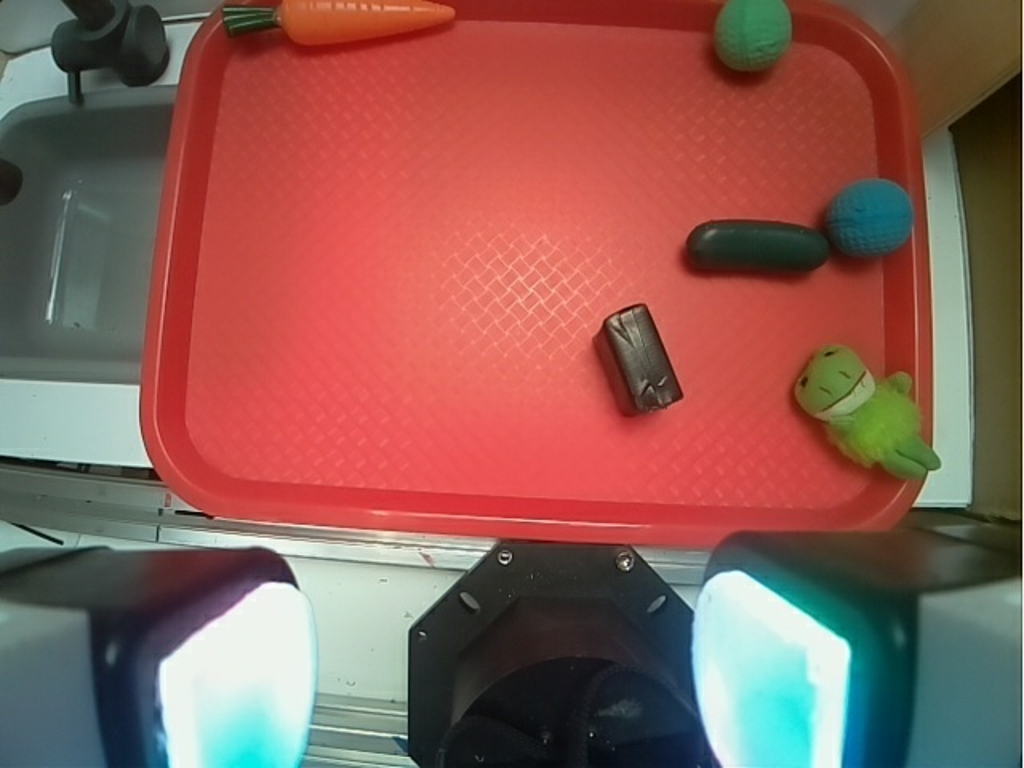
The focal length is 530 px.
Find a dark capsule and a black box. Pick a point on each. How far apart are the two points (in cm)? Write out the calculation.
Dark capsule: at (759, 245), depth ≈ 25.0 cm
Black box: at (640, 357), depth ≈ 23.0 cm
Gap across the image ≈ 8.5 cm
Depth gap = 25.0 − 23.0 = 2.0 cm
Total distance = √(gap across the image² + depth gap²) = √(8.5² + 2.0²) = 8.7 cm
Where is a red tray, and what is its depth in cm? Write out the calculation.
Position in the image: (400, 496)
Edges: (154, 274), (927, 274)
Apparent size = 927 − 154 = 773 px
Actual size ≈ 40.0 cm
Distance from the camera = focal length × actual size / apparent size = 530 × 40.0 / 773 = 27.4 cm
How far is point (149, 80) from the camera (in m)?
0.287
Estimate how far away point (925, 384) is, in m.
0.251
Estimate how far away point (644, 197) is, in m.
0.274
